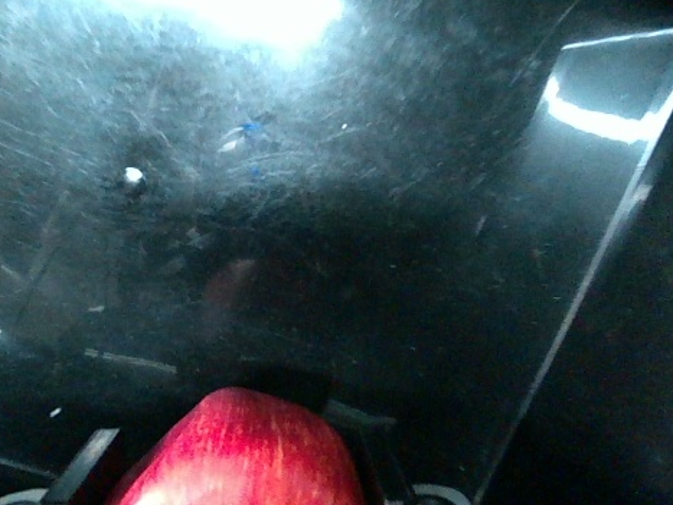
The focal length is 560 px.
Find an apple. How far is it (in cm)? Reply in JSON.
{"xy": [248, 494], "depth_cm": 11.7}
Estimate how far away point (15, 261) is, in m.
0.18
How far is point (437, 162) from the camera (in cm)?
17.2
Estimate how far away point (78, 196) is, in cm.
17.2
